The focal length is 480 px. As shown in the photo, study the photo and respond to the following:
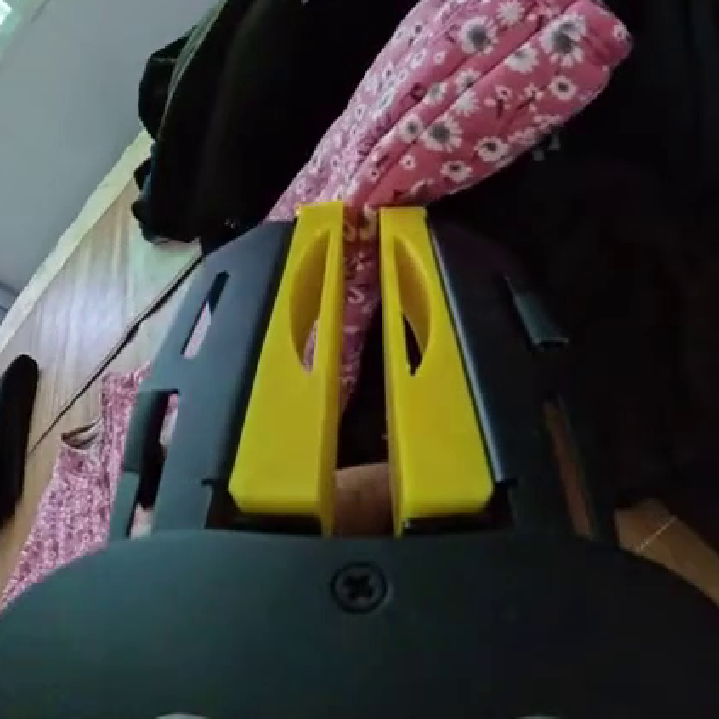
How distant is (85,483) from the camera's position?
0.743m

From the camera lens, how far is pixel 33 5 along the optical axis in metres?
1.473

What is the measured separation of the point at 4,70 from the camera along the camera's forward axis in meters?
1.608

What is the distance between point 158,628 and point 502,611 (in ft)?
0.128

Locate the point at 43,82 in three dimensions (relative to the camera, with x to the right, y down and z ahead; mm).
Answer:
(-1549, -1212, 1723)

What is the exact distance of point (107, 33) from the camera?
66.57 inches

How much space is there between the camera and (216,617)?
52 millimetres

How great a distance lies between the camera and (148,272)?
3.049ft

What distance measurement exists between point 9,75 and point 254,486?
2618 mm

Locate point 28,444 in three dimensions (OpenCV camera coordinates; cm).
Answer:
(-80.4, 25.1, 103.2)

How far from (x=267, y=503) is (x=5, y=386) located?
1339mm

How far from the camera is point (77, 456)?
777 mm

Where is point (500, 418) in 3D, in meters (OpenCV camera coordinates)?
(0.022, 0.010, 0.075)

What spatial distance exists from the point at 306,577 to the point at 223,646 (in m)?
0.013

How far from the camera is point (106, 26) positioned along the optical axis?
1.666 metres

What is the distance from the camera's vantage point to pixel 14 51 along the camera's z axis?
157.2 cm
